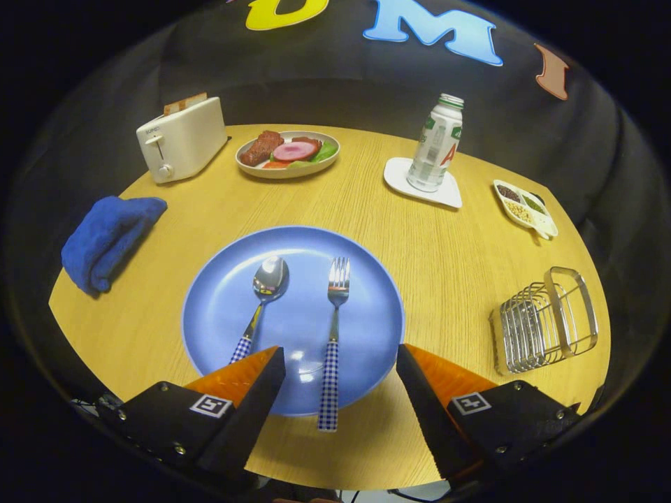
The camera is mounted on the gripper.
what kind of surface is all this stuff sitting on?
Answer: It's a light, wood-grain tabletop.
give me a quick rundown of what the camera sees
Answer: A table is laid out with a big blue plate holding a spoon and a fork, with the gripper's black and orange fingers in the foreground. Around it are a white toaster, a dish of food, a bottle, a small divided dish, a wire rack and a blue cloth. Colorful letters hang on a dark backdrop behind the table.
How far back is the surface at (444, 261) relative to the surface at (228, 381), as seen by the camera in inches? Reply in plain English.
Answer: 6.8 in behind.
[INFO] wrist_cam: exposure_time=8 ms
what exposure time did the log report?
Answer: 8 ms
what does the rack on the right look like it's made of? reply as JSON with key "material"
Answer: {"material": "metal wire"}
